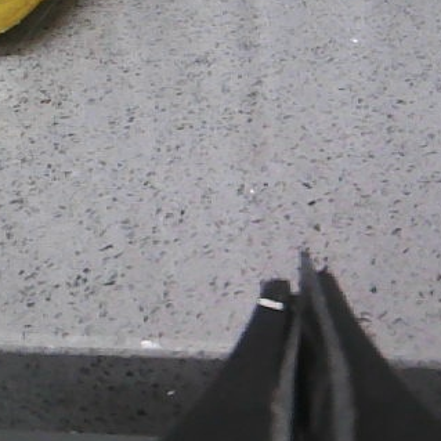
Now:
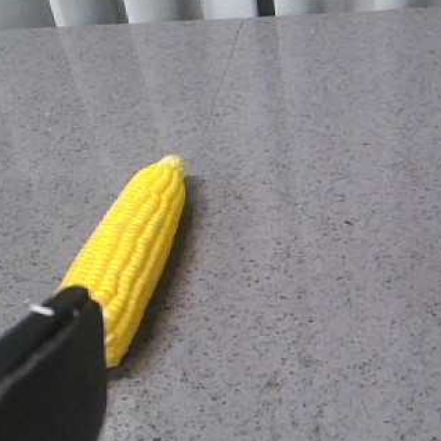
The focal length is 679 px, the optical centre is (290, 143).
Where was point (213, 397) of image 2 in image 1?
[125, 70]
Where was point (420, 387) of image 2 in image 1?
[386, 64]
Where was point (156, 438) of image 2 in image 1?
[45, 100]
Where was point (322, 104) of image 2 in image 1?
out of view
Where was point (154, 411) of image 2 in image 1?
[46, 79]
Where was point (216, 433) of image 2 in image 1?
[123, 97]
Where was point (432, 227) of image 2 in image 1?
out of view
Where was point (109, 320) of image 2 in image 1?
out of view
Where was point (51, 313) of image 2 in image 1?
on the gripper
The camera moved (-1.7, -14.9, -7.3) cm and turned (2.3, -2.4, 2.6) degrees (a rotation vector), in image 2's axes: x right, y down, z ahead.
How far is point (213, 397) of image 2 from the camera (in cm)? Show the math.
Same point in image 1: (125, 70)
Lens distortion: small
Corrected for the turn = (125, 70) rotated by (-2.3, 2.4, -2.6) degrees = (153, 105)
Shift in y = 105 - 397 = -292 px
Pixels from centre = 105 - 143 = -38 px
Depth = (focal length × move down - pixels from centre × move ahead) / shift = (679 × (-14.9) - (-38) × (-7.3)) / (-292) = (-10117.1 - 277.4) / (-292) = -10394.5 / (-292) = 35.6 cm
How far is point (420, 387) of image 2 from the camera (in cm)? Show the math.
Same point in image 1: (386, 64)
Lens distortion: small
Corrected for the turn = (386, 64) rotated by (-2.3, 2.4, -2.6) degrees = (412, 86)
Shift in y = 86 - 387 = -301 px
Pixels from centre = 86 - 143 = -57 px
Depth = (focal length × move down - pixels from centre × move ahead) / shift = (679 × (-14.9) - (-57) × (-7.3)) / (-301) = (-10117.1 - 416.1) / (-301) = -10533.2 / (-301) = 35.0 cm
